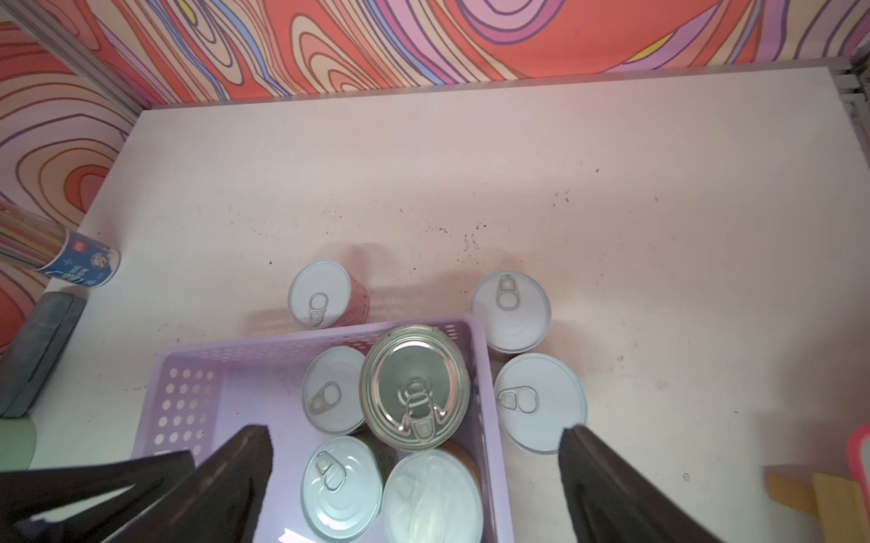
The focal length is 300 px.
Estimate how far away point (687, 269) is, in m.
0.33
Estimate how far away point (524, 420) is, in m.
0.26
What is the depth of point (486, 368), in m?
0.26
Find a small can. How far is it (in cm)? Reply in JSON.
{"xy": [415, 381], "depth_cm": 23.9}
